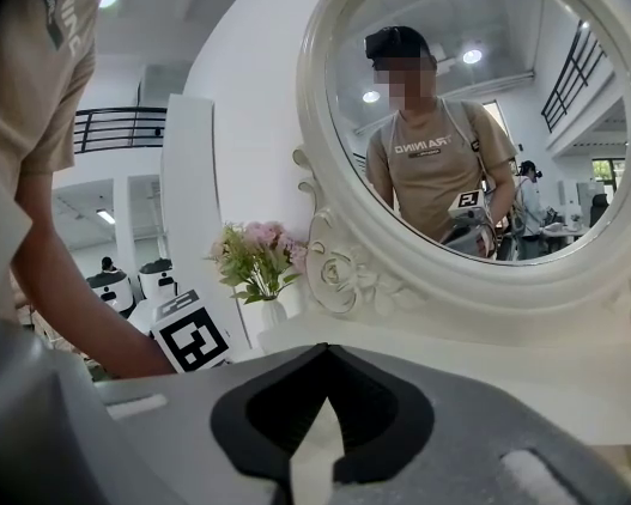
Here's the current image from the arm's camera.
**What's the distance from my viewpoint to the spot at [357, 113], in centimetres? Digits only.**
23.7

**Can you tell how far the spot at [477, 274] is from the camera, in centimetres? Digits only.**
14.4

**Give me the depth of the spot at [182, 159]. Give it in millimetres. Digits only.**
710

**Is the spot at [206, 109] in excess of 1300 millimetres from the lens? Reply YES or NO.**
NO

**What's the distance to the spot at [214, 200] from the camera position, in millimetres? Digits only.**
823

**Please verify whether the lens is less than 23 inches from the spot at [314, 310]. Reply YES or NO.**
YES

